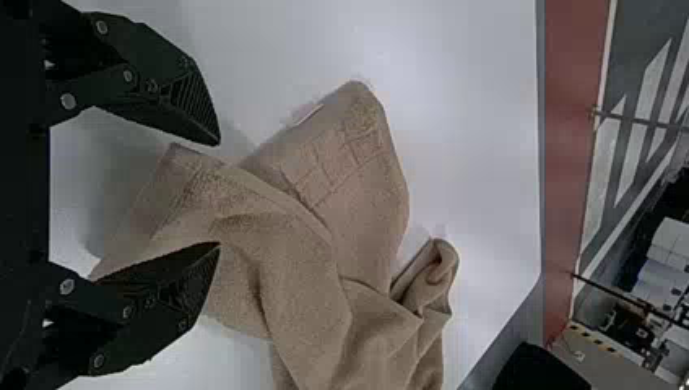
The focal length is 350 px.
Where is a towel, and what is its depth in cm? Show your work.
Position in the image: (303, 210)
Edges: (262, 337), (387, 128)
Span in pixels = √((387 - 262)² + (337 - 128)²) = 244 px
True span ≈ 19.8 cm
Distance = focal length · true span / span in pixels = 350 · 19.8 / 244 = 28.4 cm
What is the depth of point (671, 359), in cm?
593.6
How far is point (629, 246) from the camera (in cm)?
669.6
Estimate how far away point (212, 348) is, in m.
0.278
